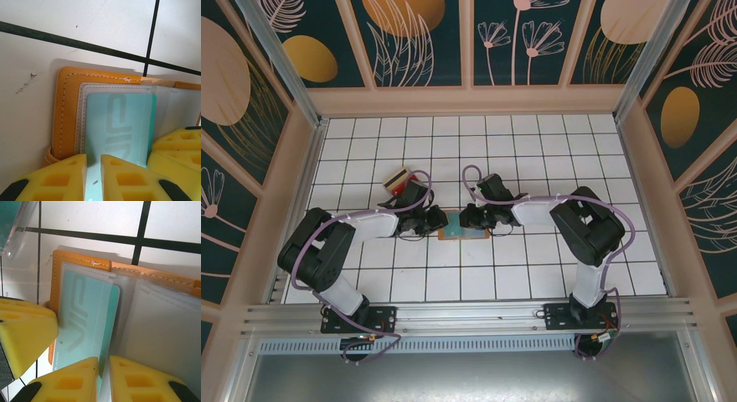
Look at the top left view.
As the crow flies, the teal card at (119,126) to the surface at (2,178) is 6.8 cm.
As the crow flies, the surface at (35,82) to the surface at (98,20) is 4.8 cm.
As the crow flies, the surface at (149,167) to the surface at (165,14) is 11.1 cm.
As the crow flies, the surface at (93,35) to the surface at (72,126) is 5.1 cm.
